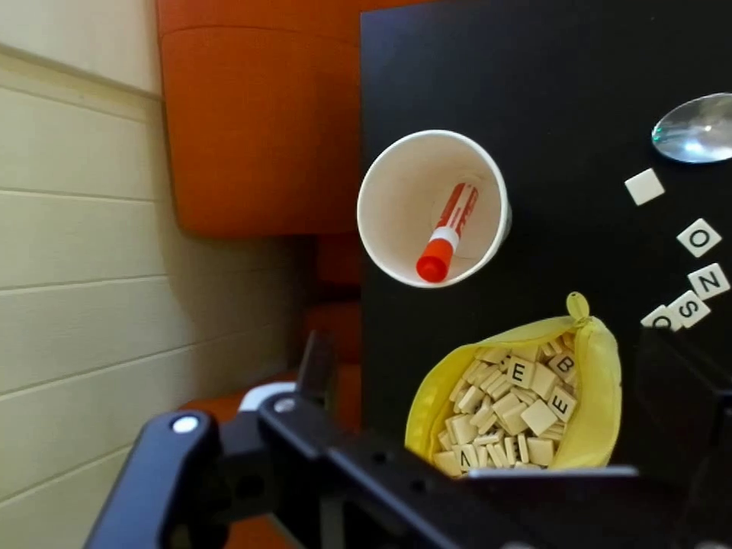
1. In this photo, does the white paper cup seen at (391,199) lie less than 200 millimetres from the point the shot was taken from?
No
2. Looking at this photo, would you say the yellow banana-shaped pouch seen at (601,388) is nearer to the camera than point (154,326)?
Yes
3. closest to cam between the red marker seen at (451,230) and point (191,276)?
The red marker seen at (451,230)
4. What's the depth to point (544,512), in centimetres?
8.2 centimetres
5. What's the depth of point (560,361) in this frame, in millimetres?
385 millimetres
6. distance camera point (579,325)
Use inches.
13.6 inches
